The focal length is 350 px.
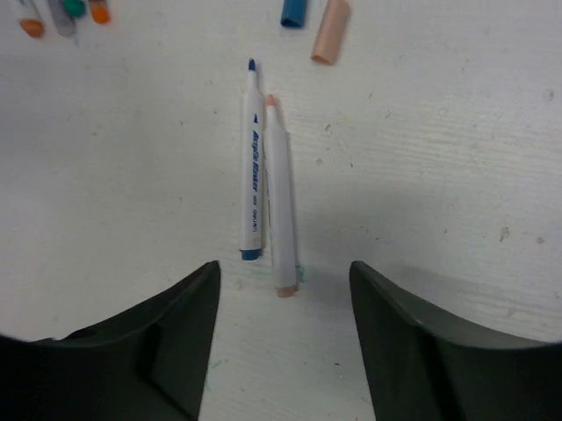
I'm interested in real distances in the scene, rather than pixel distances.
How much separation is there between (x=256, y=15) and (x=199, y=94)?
0.181 feet

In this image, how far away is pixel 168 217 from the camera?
221 mm

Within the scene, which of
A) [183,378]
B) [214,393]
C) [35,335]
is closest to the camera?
[183,378]

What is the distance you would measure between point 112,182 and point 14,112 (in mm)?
107

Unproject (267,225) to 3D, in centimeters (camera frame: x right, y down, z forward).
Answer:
(-1.2, 0.6, 19.8)

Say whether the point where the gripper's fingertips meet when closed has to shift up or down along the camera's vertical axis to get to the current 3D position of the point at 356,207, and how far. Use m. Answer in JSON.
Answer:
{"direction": "up", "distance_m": 0.022}

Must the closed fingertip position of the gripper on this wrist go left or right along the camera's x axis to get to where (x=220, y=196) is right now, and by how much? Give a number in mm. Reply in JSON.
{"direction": "left", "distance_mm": 39}

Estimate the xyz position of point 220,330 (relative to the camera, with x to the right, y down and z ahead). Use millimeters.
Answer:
(-42, 71, 215)

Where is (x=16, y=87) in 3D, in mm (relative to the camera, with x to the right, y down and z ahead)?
(-203, -96, 255)

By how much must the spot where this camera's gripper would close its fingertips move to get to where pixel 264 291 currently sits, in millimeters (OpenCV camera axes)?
(-12, 27, 54)

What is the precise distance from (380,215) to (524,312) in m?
0.081

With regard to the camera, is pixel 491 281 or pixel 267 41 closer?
pixel 491 281

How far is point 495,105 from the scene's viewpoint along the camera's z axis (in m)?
0.160

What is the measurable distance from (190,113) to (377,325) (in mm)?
165

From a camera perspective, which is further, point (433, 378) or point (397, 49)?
point (397, 49)

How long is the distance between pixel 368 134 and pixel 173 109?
0.396ft

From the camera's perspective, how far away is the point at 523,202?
0.159 m

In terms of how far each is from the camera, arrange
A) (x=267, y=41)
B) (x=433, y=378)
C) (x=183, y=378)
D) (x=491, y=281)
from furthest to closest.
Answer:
(x=267, y=41) > (x=491, y=281) > (x=183, y=378) > (x=433, y=378)

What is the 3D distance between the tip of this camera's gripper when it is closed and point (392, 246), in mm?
63

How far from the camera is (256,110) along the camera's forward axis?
18.9cm

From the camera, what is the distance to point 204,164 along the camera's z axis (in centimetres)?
21.0

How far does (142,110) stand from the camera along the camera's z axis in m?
0.221

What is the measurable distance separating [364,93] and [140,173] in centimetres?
14.9

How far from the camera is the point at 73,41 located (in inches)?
9.25

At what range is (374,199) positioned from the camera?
0.590 ft

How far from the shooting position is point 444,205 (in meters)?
0.169
